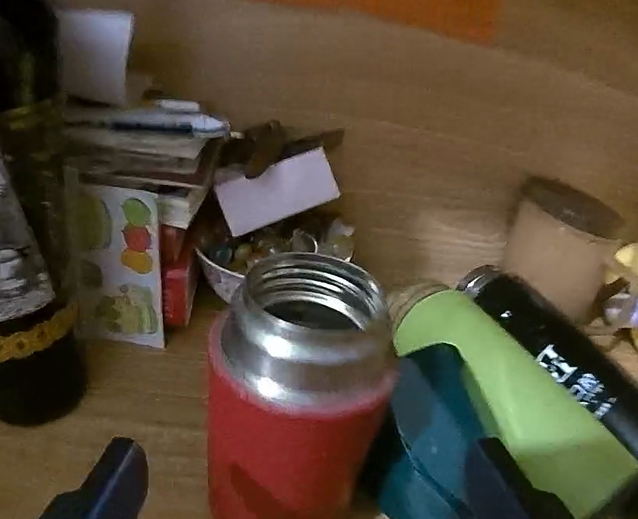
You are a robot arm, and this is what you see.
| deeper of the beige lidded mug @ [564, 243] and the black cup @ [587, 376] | the beige lidded mug |
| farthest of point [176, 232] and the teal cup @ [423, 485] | point [176, 232] |
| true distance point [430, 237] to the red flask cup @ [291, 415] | 12 in |
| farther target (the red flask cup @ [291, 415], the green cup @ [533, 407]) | the green cup |
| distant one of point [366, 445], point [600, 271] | point [600, 271] |
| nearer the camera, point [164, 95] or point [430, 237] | point [164, 95] |
